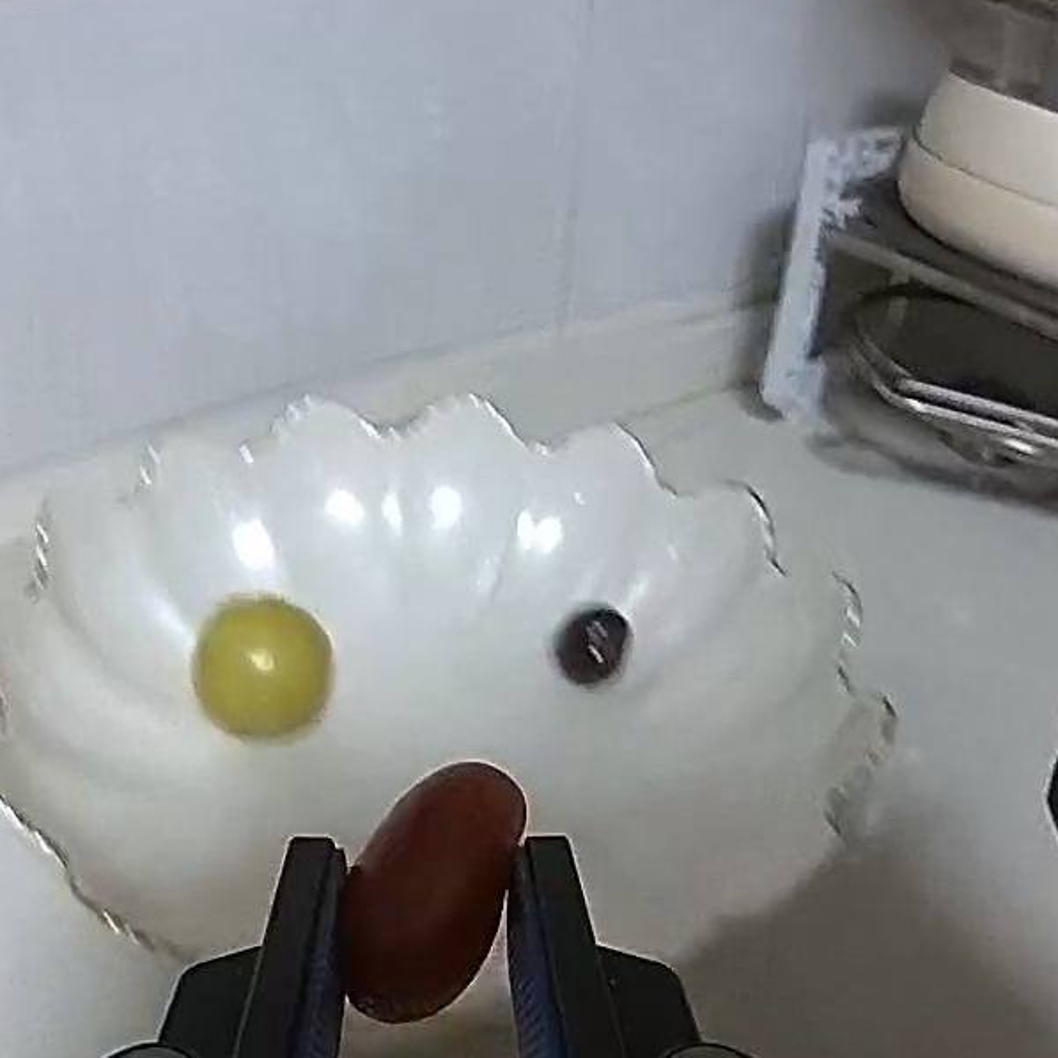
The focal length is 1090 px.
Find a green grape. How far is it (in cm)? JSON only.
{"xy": [263, 669], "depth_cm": 35.1}
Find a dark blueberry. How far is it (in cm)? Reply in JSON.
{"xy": [591, 642], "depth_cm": 39.1}
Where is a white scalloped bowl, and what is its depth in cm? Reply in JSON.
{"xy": [440, 523], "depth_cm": 43.9}
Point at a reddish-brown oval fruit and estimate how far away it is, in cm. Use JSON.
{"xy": [429, 885], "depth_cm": 11.5}
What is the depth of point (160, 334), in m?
0.42
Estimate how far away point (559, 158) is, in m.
0.49
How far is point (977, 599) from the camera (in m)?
0.47
